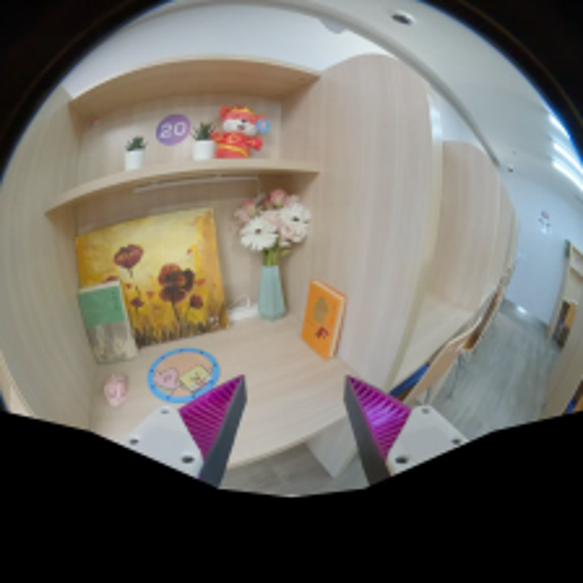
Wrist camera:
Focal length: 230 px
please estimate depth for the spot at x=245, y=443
37.8 cm

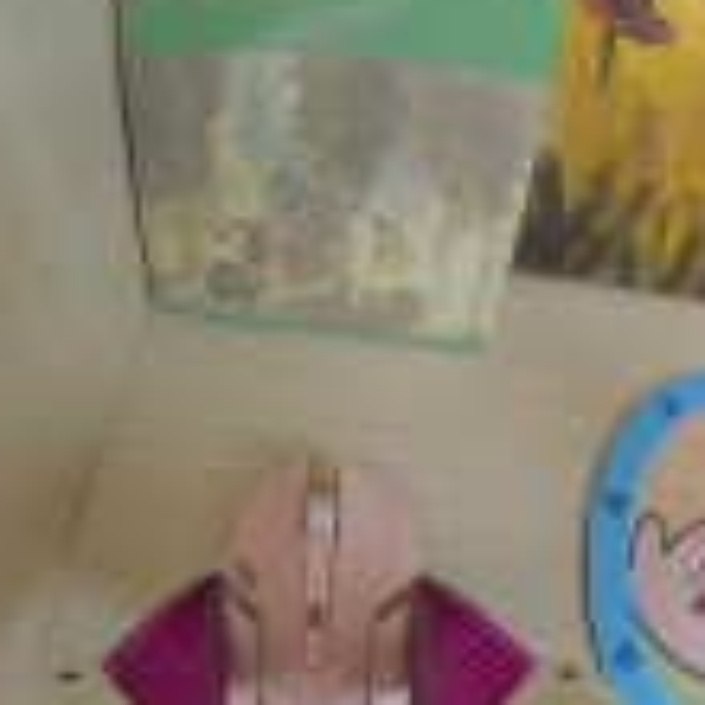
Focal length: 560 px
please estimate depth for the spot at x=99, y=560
19.6 cm

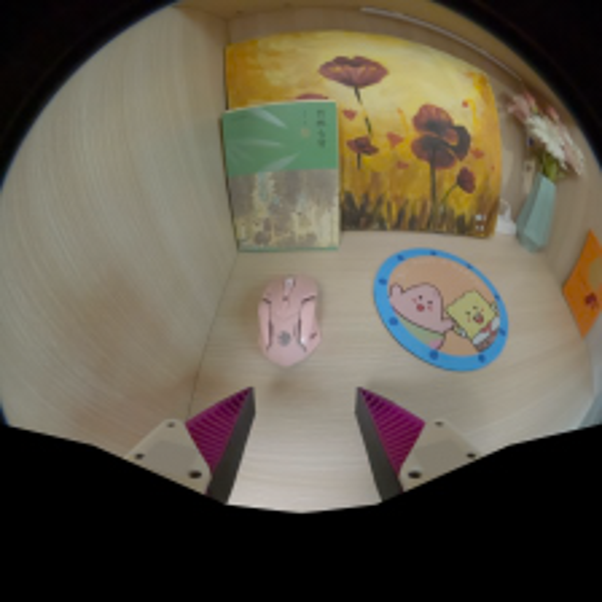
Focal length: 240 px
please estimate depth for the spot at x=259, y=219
34.8 cm

